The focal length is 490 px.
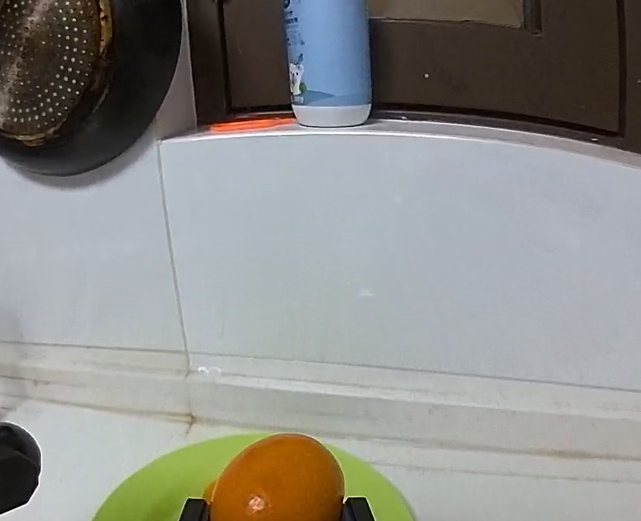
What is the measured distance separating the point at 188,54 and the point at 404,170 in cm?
20.9

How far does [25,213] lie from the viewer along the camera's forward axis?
0.391 m

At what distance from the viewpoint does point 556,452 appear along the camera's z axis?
35.9 centimetres

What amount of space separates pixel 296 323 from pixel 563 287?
0.693 ft

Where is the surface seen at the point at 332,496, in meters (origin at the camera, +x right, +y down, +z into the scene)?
(0.003, 0.052, 0.099)

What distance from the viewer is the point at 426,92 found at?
37.6 cm

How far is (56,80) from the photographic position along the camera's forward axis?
0.301 metres

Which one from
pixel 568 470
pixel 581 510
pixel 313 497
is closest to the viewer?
pixel 313 497

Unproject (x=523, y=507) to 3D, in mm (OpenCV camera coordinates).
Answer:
(158, 174, 307)

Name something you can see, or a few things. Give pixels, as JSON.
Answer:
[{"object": "plate", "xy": [378, 501]}]

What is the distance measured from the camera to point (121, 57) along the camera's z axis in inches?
11.66

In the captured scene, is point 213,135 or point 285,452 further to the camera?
point 213,135

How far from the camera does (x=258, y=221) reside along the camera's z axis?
14.24 inches

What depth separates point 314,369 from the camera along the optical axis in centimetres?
39.3

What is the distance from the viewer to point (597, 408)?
13.79 inches

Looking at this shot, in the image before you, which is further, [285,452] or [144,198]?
[144,198]

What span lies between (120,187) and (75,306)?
131mm

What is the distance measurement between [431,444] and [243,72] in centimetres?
35.1
